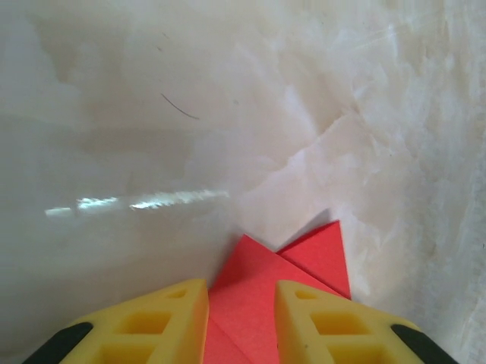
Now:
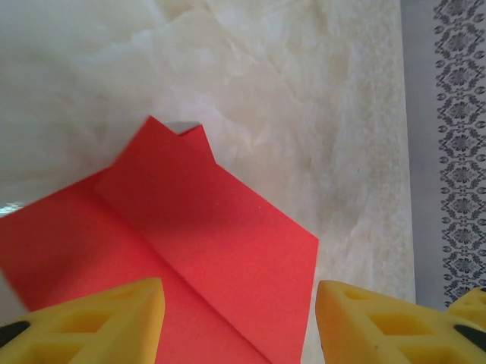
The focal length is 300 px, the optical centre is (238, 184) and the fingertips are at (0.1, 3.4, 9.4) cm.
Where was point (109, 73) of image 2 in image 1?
[267, 202]
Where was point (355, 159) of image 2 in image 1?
[480, 234]
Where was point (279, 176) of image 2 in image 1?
[402, 270]
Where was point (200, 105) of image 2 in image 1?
[338, 214]
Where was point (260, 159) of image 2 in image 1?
[387, 256]
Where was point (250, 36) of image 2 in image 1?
[390, 127]
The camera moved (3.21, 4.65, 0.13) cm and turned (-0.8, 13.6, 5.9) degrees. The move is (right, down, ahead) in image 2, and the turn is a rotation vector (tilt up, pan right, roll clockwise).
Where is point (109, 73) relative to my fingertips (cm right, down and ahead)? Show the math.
In image 1: (267, 202)
Lens distortion: small
With the camera's turn undone = (267, 202) rotated by (0.8, -13.6, -5.9) degrees = (197, 198)
Shift in y = 198 - 73 = 125 px
Pixels from centre = 198 - 184 = 14 px
Depth = (focal length * move down - pixels from centre * move ahead) / shift = (300 * 4.65 - 14 * 0.13) / 125 = (1395 - 1.82) / 125 = 1393.18 / 125 = 11.1 cm
Right of the camera = (x - centre x) * depth / focal length = (109 - 238) * 11.1 / 300 = -4.8 cm
Down from the camera = (y - centre y) * depth / focal length = (73 - 184) * 11.1 / 300 = -4.1 cm
Offset = (right, down, depth) - fingertips = (-4.8, -4.1, 11.1) - (0.1, 3.4, 9.4) = (-4.9, -7.5, 1.7) cm
Between the fingers? no
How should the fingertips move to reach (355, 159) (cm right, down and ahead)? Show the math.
In image 1: (480, 234)
Lens distortion: small
With the camera's turn undone = (480, 234) rotated by (0.8, -13.6, -5.9) degrees = (382, 205)
Shift in y = 205 - 159 = 46 px
Pixels from centre = 205 - 184 = 21 px
Depth = (focal length * move down - pixels from centre * move ahead) / shift = (300 * 4.65 - 21 * 0.13) / 46 = (1395 - 2.73) / 46 = 1392.27 / 46 = 30.3 cm
Right of the camera = (x - centre x) * depth / focal length = (355 - 238) * 30.3 / 300 = 11.8 cm
Down from the camera = (y - centre y) * depth / focal length = (159 - 184) * 30.3 / 300 = -2.5 cm
Offset = (right, down, depth) - fingertips = (11.8, -2.5, 30.3) - (0.1, 3.4, 9.4) = (11.7, -5.9, 20.9) cm
Between the fingers? no
